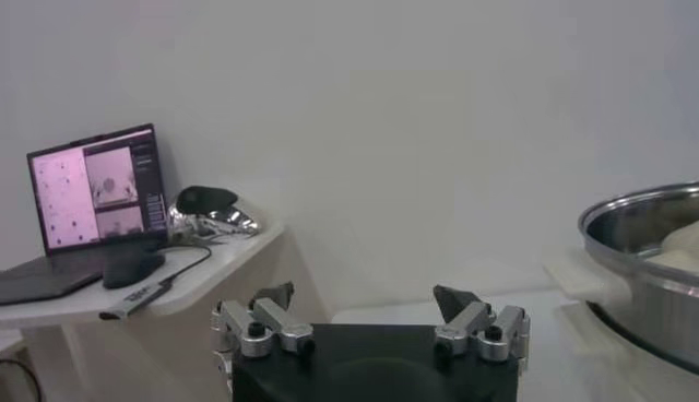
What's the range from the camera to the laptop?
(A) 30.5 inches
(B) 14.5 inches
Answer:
(A) 30.5 inches
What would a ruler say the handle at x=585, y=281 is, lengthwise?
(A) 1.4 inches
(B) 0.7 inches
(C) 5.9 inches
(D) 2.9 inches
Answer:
(D) 2.9 inches
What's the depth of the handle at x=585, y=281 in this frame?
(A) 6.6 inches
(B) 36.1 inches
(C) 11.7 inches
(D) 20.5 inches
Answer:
(C) 11.7 inches
